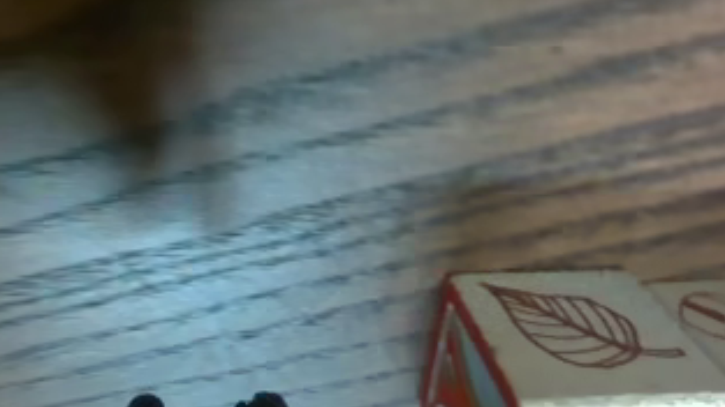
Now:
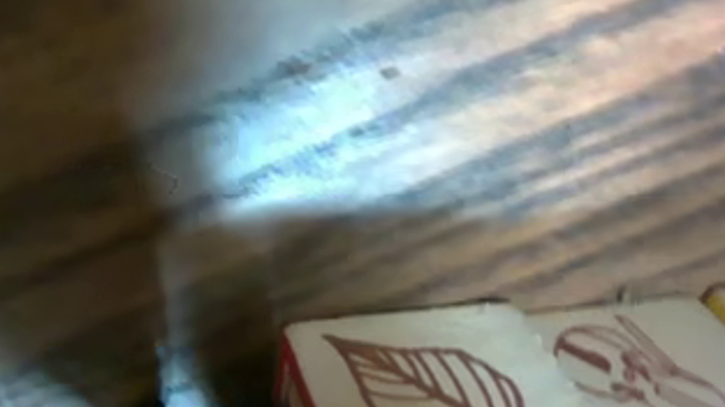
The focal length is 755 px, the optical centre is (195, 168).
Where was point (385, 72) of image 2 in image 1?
[553, 49]
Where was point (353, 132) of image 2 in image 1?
[517, 91]
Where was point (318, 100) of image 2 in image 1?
[499, 60]
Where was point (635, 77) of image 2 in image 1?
out of view
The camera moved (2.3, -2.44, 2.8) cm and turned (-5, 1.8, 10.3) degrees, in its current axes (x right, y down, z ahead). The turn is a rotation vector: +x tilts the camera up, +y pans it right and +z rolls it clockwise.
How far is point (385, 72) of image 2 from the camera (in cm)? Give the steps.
Same point in image 1: (553, 49)
Lens distortion: small
With the camera's turn undone = (553, 49) rotated by (5, -1.8, -10.3) degrees = (499, -78)
Parallax in y = -78 - 72 = -150 px
Pixels from centre = -78 - 168 = -246 px
Depth = (focal length * move down - pixels from centre * move ahead) / parallax = (755 * (-2.44) - (-246) * 2.8) / (-150) = (-1842.2 - (-688.8)) / (-150) = -1153.4 / (-150) = 7.7 cm
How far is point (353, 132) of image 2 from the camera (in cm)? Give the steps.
Same point in image 1: (517, 91)
Lens distortion: small
With the camera's turn undone = (517, 91) rotated by (5, -1.8, -10.3) degrees = (469, -29)
Parallax in y = -29 - 132 = -161 px
Pixels from centre = -29 - 168 = -197 px
Depth = (focal length * move down - pixels from centre * move ahead) / parallax = (755 * (-2.44) - (-197) * 2.8) / (-161) = (-1842.2 - (-551.6)) / (-161) = -1290.6 / (-161) = 8.0 cm
